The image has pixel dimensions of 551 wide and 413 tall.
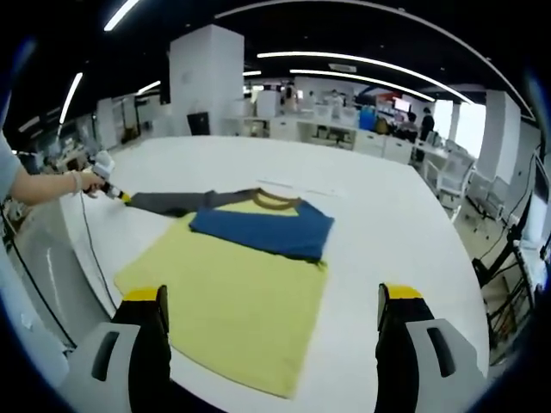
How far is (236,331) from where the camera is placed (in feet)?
0.70

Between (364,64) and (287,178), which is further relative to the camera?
(364,64)

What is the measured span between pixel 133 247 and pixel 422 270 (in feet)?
2.17

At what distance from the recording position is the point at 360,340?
19.0 centimetres

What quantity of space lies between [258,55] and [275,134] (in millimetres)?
3713

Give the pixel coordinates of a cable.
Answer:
[89, 235]

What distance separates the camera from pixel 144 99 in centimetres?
481.7

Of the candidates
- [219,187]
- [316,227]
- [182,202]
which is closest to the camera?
[316,227]

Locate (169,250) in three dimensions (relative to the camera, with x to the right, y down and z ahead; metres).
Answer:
(-0.218, 0.093, 0.338)

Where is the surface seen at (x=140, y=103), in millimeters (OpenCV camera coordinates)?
(-5012, -3964, 4788)

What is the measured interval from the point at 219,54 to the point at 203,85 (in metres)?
0.65

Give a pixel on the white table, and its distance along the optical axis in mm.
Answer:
(387, 215), 452 mm

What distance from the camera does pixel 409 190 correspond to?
591 mm

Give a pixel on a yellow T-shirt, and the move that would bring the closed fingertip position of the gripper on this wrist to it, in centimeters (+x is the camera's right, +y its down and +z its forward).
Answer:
[232, 301], offset (-7.3, 9.4, 12.8)

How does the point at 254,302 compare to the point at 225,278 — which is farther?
the point at 225,278

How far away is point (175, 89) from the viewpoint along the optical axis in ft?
8.18

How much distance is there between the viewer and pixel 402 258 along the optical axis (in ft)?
1.04

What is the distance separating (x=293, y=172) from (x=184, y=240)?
466 millimetres

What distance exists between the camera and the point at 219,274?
11.76 inches

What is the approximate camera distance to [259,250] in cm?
35.1
